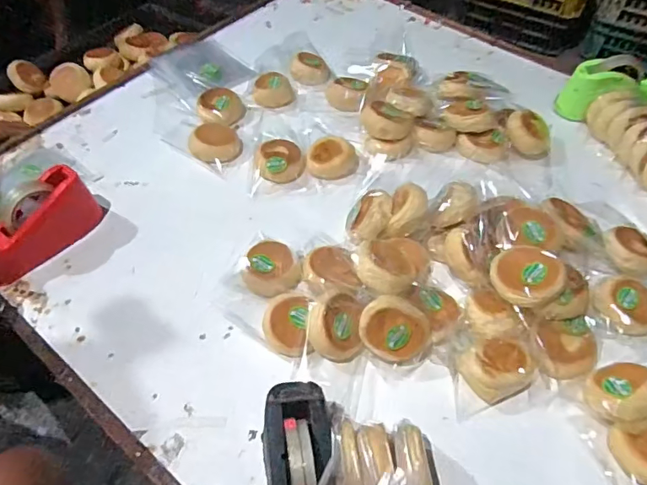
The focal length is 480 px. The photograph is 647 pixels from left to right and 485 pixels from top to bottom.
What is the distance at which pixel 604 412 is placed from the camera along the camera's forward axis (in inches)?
24.13

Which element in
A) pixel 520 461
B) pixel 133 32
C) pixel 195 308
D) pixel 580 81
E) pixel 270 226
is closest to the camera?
pixel 520 461

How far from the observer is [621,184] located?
886mm

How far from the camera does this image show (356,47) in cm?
108.6

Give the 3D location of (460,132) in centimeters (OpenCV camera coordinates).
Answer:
(26.1, -21.0, 92.4)

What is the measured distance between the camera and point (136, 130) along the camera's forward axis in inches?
37.25

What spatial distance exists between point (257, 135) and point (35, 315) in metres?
0.49

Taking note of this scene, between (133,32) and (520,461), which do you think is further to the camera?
(133,32)

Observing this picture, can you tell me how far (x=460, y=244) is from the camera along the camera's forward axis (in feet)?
2.38

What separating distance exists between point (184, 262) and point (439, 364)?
1.417ft

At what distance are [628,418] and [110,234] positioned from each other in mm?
808

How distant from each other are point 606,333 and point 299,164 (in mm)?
563

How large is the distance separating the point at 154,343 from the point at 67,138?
0.51 meters

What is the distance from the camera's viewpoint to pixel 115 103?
1.01 meters

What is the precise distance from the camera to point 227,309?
72.9 cm

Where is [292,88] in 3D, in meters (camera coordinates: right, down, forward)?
(-0.067, -0.324, 1.004)

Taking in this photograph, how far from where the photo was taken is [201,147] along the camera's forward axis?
3.037 feet

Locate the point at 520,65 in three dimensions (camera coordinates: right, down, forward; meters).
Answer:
(0.469, -0.422, 1.154)

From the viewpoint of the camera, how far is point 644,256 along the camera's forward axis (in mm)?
743

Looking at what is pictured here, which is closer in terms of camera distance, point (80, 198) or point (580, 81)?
point (80, 198)

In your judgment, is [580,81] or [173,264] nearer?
[173,264]

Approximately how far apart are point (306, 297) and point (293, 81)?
0.54m

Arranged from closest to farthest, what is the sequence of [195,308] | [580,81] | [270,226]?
[195,308] < [270,226] < [580,81]
